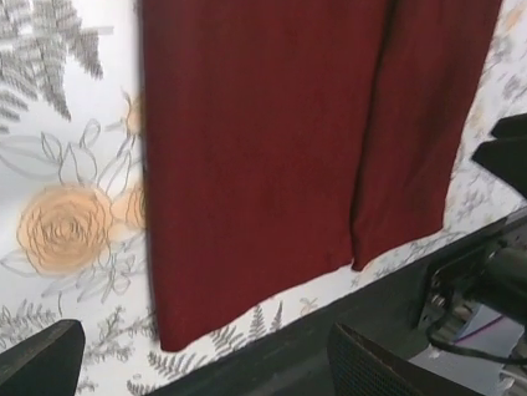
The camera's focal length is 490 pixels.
**Question:** Should the TCP slide left or right to align with the maroon cloth at (262, 80)?
**Answer:** Right.

**Question:** How much further along its pointing direction must the tool tip go to reach the level of the maroon cloth at (262, 80) in inches?
**Answer:** 4.8 in.

